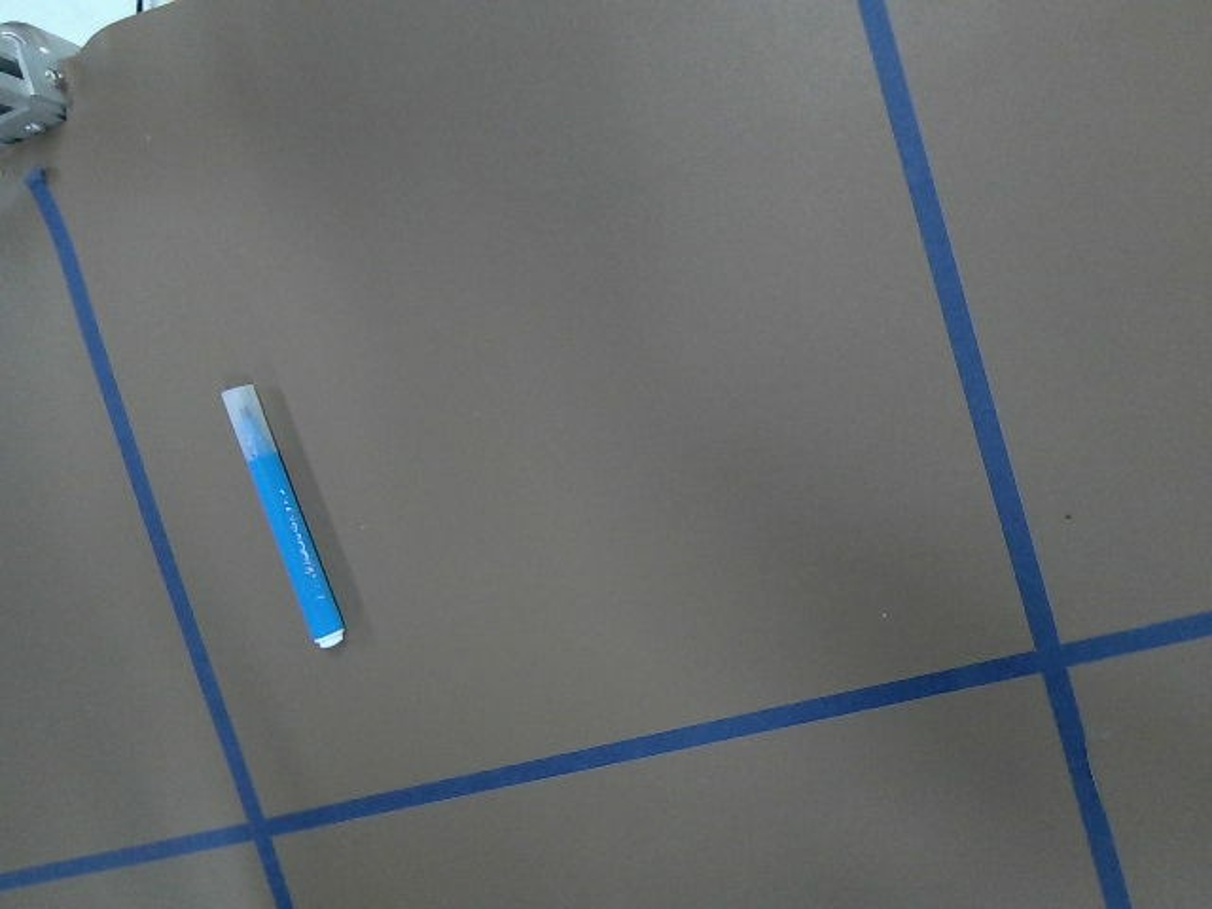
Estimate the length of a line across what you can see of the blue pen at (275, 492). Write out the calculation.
Real size ≈ 13.3 cm
Endpoints: (236, 388), (333, 645)
Size in the image = √((333 - 236)² + (645 - 388)²) = 275 px
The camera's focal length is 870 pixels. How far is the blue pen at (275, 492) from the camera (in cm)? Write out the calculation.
Depth = focal length · real size / size in the image = 870 · 13.3 / 275 = 42.1 cm
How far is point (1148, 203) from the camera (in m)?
0.34
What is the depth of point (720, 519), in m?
0.39
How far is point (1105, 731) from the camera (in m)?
0.37
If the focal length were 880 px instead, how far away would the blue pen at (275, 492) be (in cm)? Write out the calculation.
Depth = focal length · real size / size in the image = 880 · 13.3 / 275 = 42.6 cm
